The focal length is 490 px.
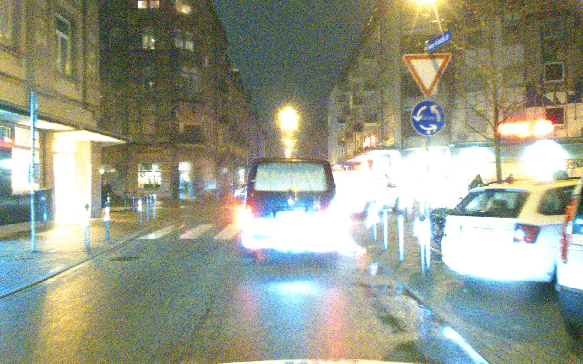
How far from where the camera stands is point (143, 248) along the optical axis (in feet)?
35.8

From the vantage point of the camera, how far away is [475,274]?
6590mm

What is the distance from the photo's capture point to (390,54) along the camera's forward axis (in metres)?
8.45

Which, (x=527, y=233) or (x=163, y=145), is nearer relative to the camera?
(x=527, y=233)

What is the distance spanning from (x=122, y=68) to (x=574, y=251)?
3396 centimetres

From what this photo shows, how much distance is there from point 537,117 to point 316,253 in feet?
94.1

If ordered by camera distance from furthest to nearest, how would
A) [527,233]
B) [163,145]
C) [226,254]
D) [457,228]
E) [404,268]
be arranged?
[163,145] > [226,254] > [404,268] > [457,228] > [527,233]

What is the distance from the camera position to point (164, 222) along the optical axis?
17.4 metres

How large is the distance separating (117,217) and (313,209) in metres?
6.10

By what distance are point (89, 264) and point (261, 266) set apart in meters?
3.10

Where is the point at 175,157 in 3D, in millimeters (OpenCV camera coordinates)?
(-10297, -1721, 41943)

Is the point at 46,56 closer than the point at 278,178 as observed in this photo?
No

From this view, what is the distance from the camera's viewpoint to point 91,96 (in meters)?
19.3

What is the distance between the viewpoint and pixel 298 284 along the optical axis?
27.8 feet

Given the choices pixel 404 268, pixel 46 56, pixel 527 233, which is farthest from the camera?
pixel 46 56

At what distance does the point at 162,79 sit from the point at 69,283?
3674 centimetres

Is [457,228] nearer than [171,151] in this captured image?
Yes

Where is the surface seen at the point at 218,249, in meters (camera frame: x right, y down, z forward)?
(-1.72, 1.50, 10.89)

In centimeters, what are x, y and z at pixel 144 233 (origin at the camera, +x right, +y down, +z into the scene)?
(-431, 148, 1395)

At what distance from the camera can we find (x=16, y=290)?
22.4ft

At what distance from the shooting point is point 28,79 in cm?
1489

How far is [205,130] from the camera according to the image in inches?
1822

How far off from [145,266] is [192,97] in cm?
3491
